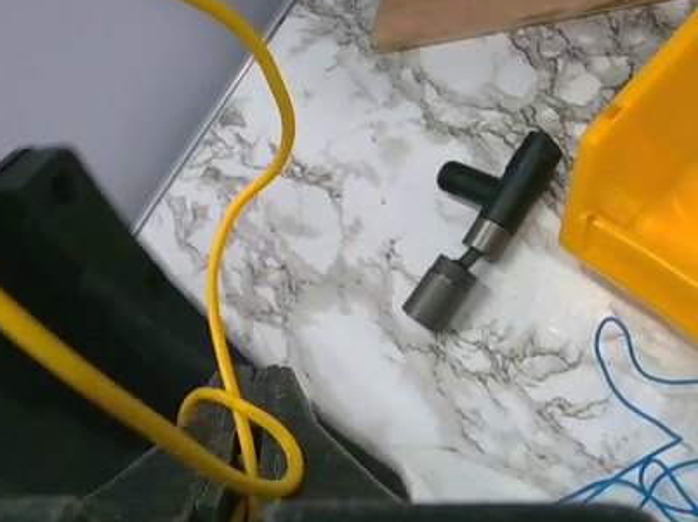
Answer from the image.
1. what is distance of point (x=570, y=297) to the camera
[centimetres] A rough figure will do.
38 cm
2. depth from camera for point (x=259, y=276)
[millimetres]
517 mm
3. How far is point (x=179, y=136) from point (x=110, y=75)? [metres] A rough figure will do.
0.09 m
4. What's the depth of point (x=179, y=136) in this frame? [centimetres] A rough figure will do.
67 cm
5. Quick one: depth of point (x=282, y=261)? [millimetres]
510 mm
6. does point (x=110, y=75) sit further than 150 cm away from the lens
no
